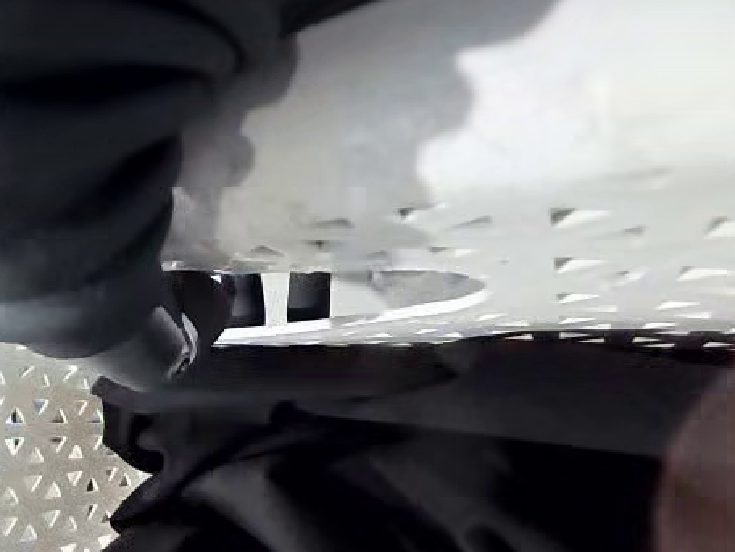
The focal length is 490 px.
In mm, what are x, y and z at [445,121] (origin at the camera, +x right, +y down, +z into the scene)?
(9, -19, 62)

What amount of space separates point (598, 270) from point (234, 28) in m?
0.081

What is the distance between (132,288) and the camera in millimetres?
69

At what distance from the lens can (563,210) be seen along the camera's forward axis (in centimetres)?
7.3

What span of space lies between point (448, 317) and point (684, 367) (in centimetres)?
10.1

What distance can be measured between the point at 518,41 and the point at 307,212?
0.124 ft

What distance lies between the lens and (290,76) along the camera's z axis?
0.060m

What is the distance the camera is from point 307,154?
0.069 meters

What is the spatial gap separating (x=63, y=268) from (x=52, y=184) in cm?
1.6

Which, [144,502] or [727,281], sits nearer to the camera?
[727,281]

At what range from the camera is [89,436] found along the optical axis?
20.4 centimetres

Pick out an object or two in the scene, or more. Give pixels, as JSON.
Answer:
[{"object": "black cloth", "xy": [411, 525]}]

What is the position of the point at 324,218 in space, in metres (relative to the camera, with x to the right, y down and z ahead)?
(-0.007, -0.009, 0.080)

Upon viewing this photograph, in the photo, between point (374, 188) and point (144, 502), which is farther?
point (144, 502)

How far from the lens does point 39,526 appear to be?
17.8 centimetres

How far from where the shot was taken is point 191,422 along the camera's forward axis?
18.3cm

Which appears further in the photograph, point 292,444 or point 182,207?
point 292,444

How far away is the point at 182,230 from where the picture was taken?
0.281ft
